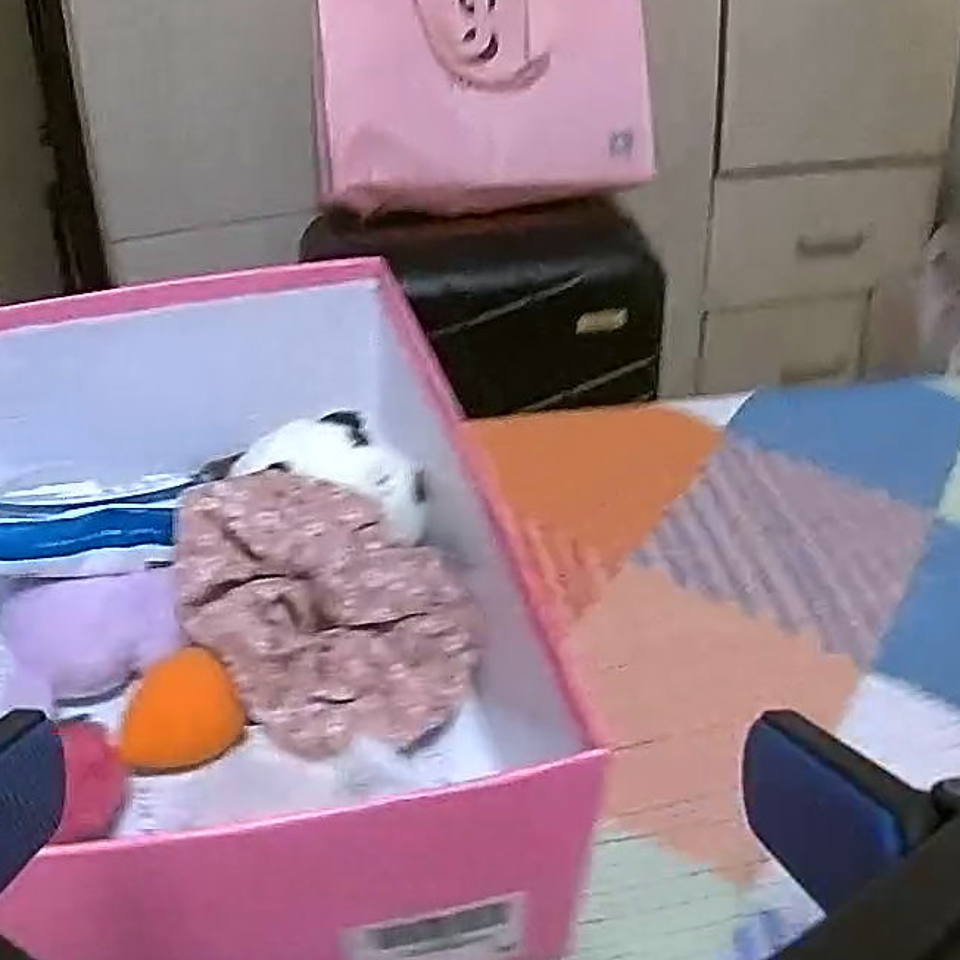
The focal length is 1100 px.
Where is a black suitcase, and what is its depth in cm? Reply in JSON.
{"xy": [527, 293], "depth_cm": 99.5}
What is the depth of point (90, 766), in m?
0.352
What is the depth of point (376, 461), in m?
0.427
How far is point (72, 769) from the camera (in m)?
0.348
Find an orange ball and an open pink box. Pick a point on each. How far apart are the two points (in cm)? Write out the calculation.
Orange ball: pixel (181, 713), depth: about 36.7 cm
Open pink box: pixel (233, 904), depth: about 25.6 cm
Gap in the image plane: about 4.0 cm
Depth gap = 36.7 - 25.6 = 11.1 cm
Straight-line distance = sqrt(gap in the image plane^2 + depth gap^2) = sqrt(4.0^2 + 11.1^2) = 11.8 cm
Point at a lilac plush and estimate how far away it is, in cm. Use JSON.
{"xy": [86, 639], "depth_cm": 39.4}
